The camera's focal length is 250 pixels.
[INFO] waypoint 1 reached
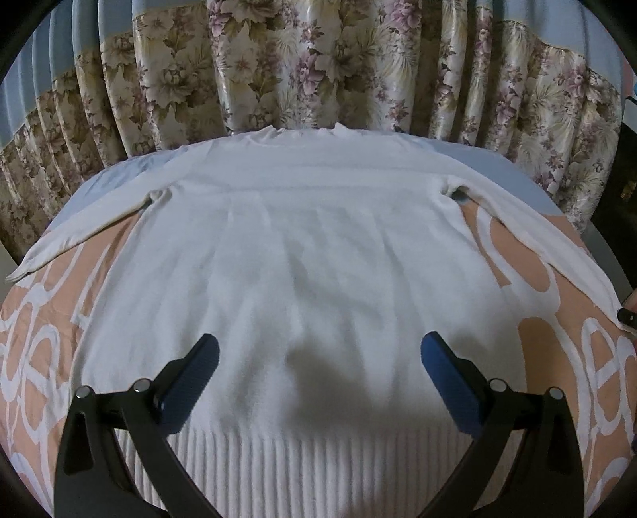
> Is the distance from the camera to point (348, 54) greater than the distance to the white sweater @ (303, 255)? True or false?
true
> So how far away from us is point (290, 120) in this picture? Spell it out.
six hundred twenty-three millimetres
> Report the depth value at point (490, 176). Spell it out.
three hundred twenty-four millimetres
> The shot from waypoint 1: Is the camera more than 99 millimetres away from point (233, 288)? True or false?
true
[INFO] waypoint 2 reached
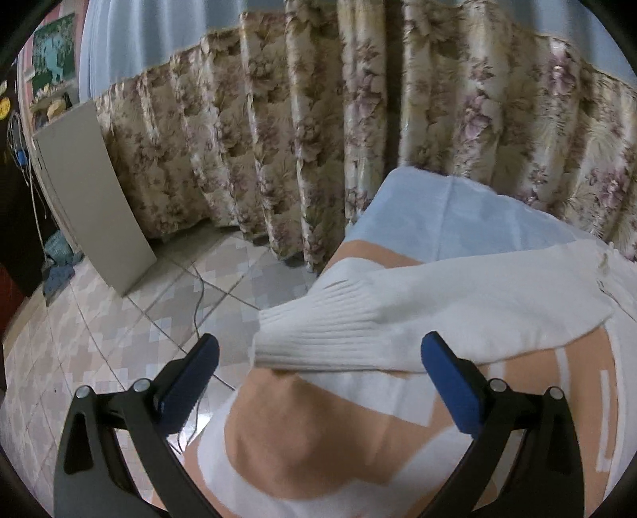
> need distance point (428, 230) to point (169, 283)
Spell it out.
one thousand one hundred thirty-seven millimetres
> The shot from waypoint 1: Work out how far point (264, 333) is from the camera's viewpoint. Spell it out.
one hundred fifty-four millimetres
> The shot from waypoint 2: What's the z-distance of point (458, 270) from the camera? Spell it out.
two hundred five millimetres
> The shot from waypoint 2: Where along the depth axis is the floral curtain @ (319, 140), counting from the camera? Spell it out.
six hundred twenty-four millimetres
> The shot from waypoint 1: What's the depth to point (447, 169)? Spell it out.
three hundred nineteen millimetres
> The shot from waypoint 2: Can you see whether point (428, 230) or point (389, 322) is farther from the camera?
point (428, 230)
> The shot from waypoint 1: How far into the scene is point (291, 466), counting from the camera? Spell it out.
one hundred one millimetres
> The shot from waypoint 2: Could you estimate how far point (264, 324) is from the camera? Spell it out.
one hundred sixty-nine millimetres
